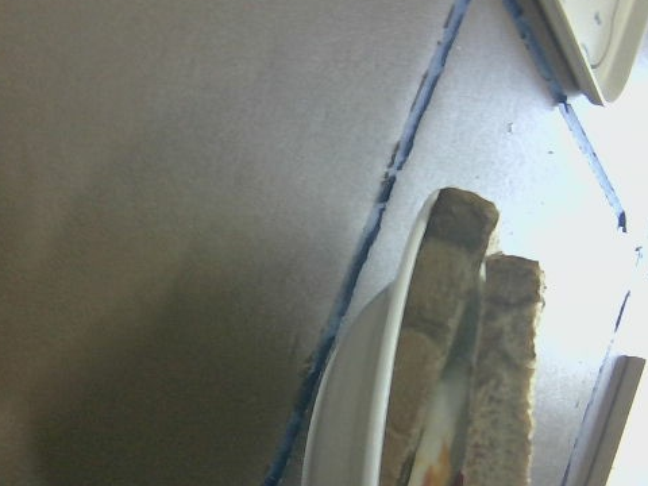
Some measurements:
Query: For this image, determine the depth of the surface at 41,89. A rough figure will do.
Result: 0.14 meters
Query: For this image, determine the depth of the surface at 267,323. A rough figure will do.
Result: 0.22 meters
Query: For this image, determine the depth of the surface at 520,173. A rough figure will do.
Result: 0.35 meters
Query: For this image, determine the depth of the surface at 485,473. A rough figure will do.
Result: 0.14 meters
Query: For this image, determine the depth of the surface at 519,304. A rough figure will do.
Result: 0.16 meters
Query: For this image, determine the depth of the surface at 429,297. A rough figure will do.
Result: 0.16 meters
